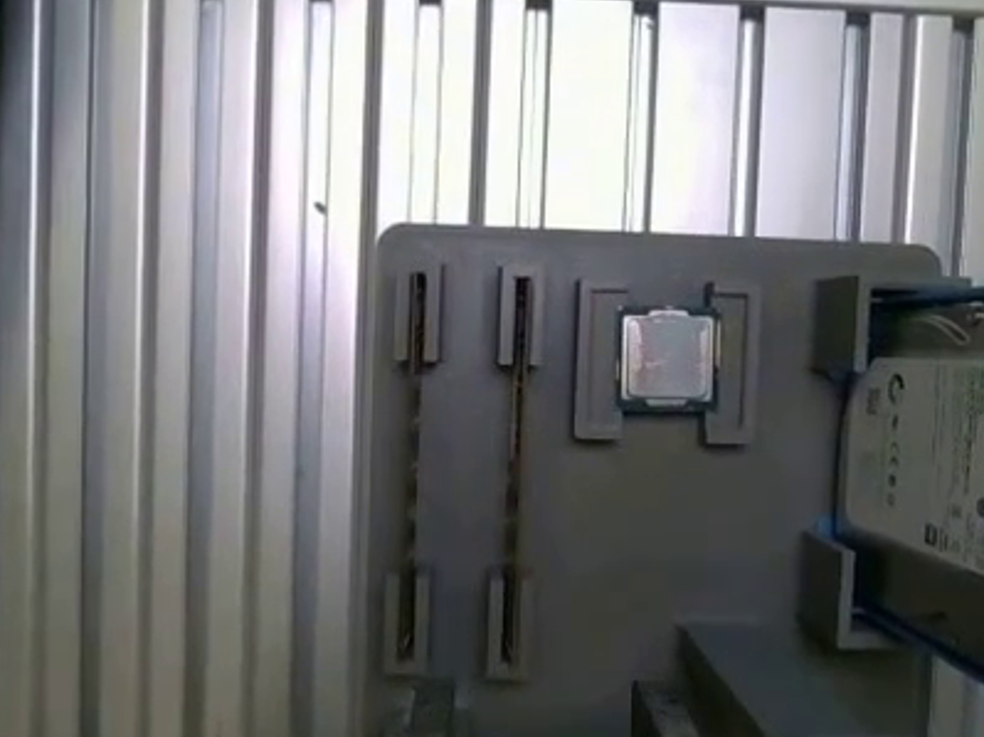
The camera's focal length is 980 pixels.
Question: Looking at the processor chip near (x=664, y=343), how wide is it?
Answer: 3.4 cm or so.

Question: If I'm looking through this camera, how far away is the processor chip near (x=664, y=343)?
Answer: It's about 34.4 cm away.

